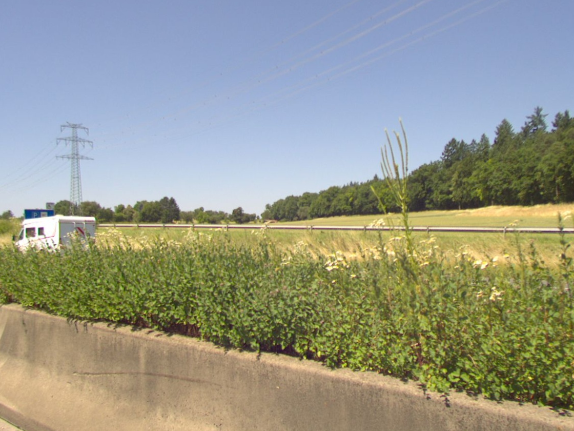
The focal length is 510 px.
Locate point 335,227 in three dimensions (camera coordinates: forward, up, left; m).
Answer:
(31.89, -0.73, -3.03)

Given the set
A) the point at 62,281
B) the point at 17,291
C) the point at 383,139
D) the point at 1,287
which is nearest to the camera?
the point at 383,139

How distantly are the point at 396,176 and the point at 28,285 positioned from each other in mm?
3340

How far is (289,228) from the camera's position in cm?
3429

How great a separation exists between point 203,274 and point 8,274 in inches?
89.2

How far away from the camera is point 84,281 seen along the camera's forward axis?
161 inches

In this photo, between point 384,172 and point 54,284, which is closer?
point 384,172

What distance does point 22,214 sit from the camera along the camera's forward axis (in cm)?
4774

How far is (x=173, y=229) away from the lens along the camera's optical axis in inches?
1681

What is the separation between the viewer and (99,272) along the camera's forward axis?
13.0 feet

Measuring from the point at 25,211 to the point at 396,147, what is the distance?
169 feet

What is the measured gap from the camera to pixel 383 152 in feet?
10.3

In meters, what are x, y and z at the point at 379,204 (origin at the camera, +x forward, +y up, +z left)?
(3.77, 0.08, -0.68)

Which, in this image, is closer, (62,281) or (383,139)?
(383,139)

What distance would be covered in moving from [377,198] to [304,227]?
2959 cm

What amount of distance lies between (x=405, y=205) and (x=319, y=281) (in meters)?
1.21

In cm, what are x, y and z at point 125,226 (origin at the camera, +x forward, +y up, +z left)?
(4761, -98, 1510)

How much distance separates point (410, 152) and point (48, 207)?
52.4m

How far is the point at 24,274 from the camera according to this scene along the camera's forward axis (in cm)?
458

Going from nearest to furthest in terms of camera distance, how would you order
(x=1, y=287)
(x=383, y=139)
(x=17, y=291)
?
(x=383, y=139), (x=1, y=287), (x=17, y=291)

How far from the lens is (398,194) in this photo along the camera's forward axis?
10.1 feet

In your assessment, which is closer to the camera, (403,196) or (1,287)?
(403,196)

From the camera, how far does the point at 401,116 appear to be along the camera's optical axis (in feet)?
10.0
